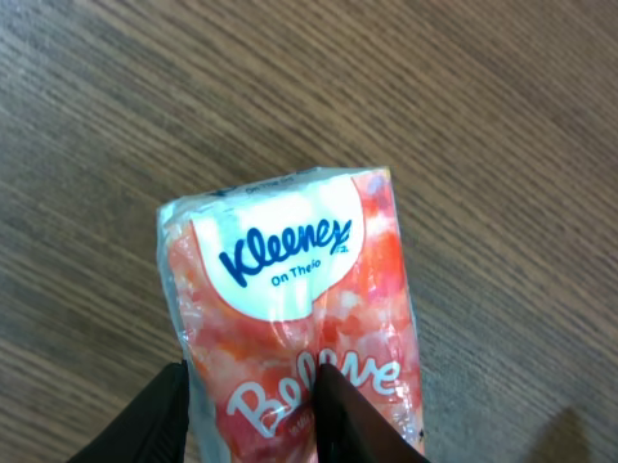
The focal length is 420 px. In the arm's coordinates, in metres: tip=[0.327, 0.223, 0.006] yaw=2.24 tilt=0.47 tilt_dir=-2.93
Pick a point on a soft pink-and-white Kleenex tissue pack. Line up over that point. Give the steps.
Soft pink-and-white Kleenex tissue pack: at (292, 309)
Where the gripper would land: (249, 383)
Offset right in the picture ~ 0.006 m
Offset up in the picture ~ 0.020 m
Picture right, in the arm's axes = (cos(yaw), sin(yaw)) = (cos(2.24), sin(2.24)) = (-0.620, 0.784)
Picture up, in the arm's axes = (-sin(yaw), cos(yaw)) = (-0.784, -0.620)
Move = offset right * picture right + offset up * picture up = 0.006 * (-0.620, 0.784) + 0.020 * (-0.784, -0.620) = (-0.019, -0.008) m
Goal = tip + move = (0.327, 0.223) + (-0.019, -0.008) = (0.308, 0.215) m
Distance to move = sqrt((-0.019)**2 + (-0.008)**2) = 0.021 m
Lined up to begin with (within 0.02 m)? 0.021 >= 0.02, so no
